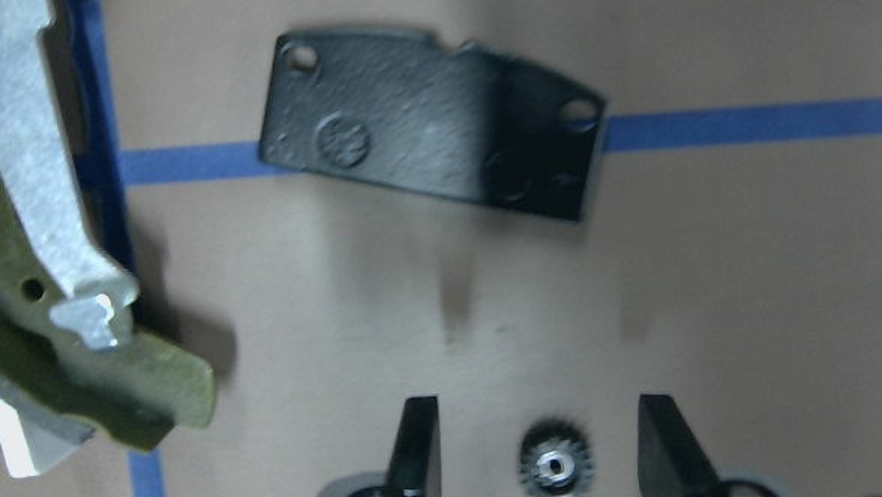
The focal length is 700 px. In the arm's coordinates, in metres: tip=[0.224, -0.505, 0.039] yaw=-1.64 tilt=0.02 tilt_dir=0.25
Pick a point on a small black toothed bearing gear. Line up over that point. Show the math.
Small black toothed bearing gear: at (555, 449)
Going straight down, the gripper lands at: (529, 369)
Gap right in the image: about 0.008 m
Gap up in the image: about -0.025 m
Image right, in the arm's axes = (cos(yaw), sin(yaw)) = (cos(-1.64), sin(-1.64)) = (-0.069, -0.998)
Image up, in the arm's axes = (-sin(yaw), cos(yaw)) = (0.998, -0.069)
Move = gap right * image right + gap up * image up = 0.008 * (-0.069, -0.998) + (-0.025) * (0.998, -0.069) = (-0.026, -0.006) m
Goal = tip + move = (0.224, -0.505) + (-0.026, -0.006) = (0.198, -0.511) m
Distance to move = sqrt((-0.026)^2 + (-0.006)^2) = 0.027 m
Lined up to begin with (within 0.02 m)? 0.027 >= 0.02, so no
